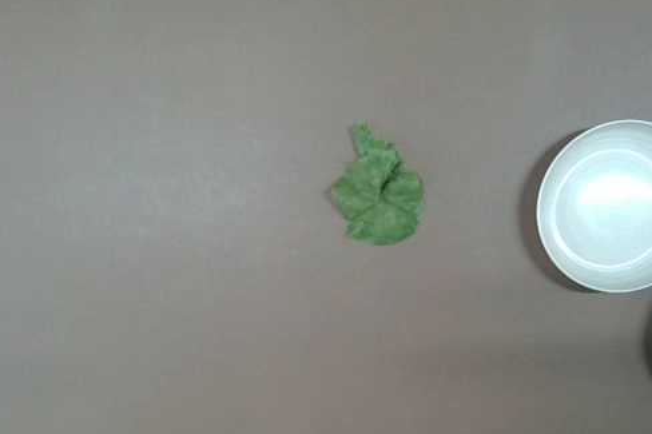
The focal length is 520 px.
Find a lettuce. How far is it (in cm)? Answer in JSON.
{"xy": [377, 195], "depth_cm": 61.6}
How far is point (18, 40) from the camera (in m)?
0.609
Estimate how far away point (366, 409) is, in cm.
66.2
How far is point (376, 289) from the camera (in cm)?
64.1
